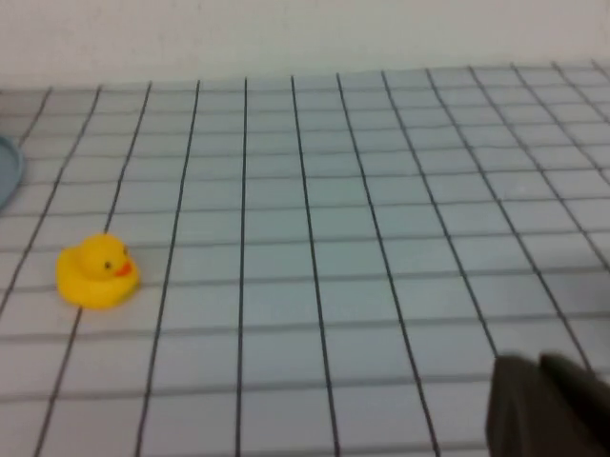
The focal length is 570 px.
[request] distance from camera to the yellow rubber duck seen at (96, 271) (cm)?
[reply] About 28.1 cm.
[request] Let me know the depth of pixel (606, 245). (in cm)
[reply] About 34.3 cm.
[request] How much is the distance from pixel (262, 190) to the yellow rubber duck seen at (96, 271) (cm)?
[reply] About 12.7 cm.
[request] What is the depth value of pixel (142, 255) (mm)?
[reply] About 322 mm.
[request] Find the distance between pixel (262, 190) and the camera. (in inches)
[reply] About 14.7 in.
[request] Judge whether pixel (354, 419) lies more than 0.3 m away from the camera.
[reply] No.
